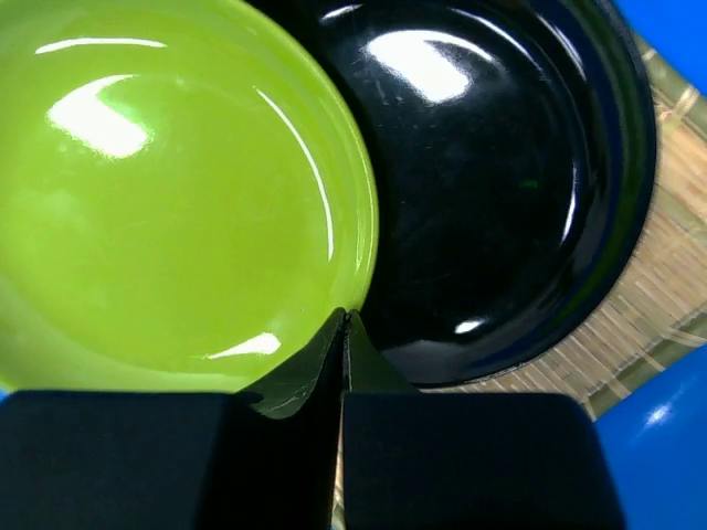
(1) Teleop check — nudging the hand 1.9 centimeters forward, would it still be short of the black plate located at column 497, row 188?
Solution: yes
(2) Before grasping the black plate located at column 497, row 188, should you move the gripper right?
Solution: yes
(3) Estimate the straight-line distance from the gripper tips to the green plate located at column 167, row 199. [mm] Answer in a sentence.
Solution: Right now, the green plate located at column 167, row 199 is 79 millimeters from the gripper tips.
